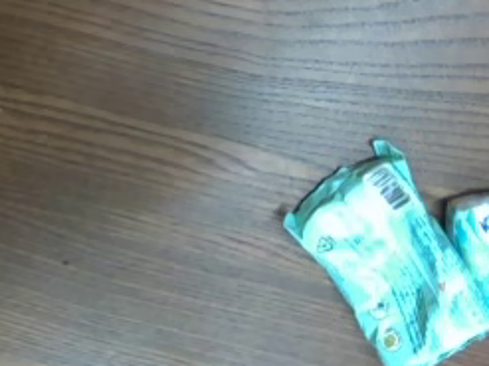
Input: If this photo were flipped top-to-bottom, on which side would the teal foil packet seen at x=361, y=222 appear, left or right?
Output: right
Input: To centre the teal foil packet seen at x=361, y=222 in the photo, should the teal foil packet seen at x=361, y=222 be slid left or right, as seen from the camera?
Output: left
